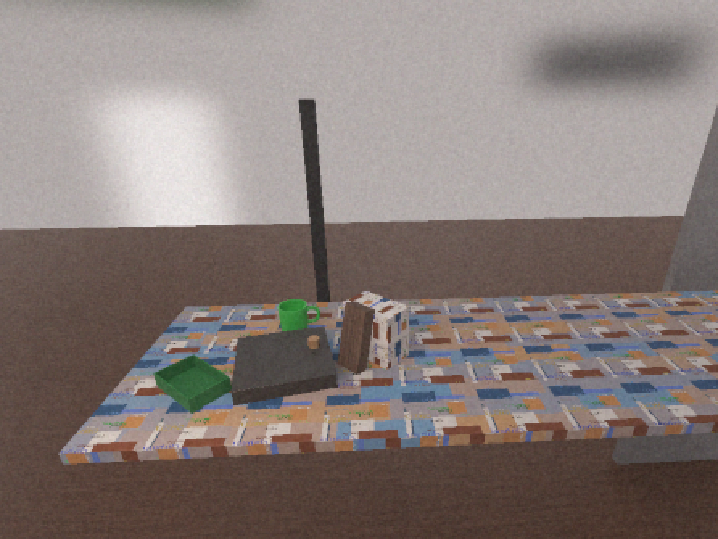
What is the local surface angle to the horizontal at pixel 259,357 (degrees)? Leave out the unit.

0

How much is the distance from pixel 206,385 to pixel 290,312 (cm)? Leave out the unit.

26.0

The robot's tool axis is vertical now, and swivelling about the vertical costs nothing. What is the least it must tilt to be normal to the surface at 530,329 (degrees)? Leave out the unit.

0

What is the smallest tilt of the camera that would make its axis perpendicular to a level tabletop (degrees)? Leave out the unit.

68

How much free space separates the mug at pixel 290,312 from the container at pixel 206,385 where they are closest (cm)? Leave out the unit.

21.6

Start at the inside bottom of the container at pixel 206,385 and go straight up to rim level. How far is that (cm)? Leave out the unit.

3.1

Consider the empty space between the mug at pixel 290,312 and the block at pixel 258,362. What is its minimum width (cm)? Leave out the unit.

3.2

